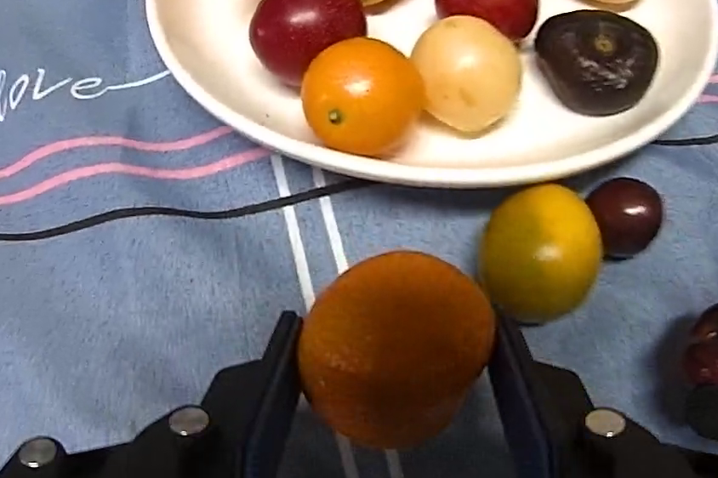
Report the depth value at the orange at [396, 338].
roughly 3.8 inches
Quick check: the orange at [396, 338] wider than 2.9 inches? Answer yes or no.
no
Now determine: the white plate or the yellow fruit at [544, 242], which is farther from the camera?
the white plate
